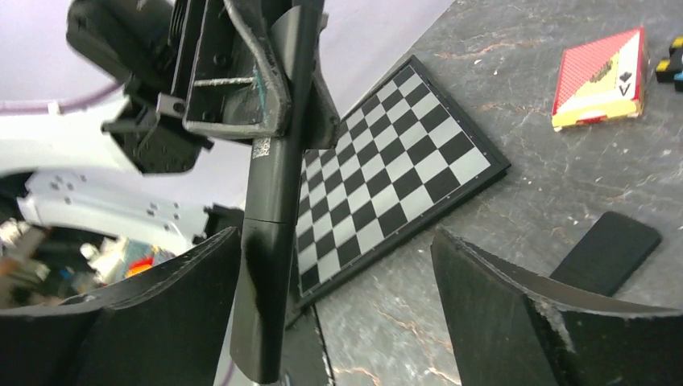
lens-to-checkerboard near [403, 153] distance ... 0.46 metres
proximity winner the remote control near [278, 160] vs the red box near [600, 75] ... the remote control
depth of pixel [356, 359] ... 0.37 metres
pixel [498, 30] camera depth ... 0.49 metres
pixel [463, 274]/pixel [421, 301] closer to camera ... pixel [463, 274]
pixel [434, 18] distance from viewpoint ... 0.64 metres
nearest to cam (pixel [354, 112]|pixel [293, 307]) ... pixel [293, 307]
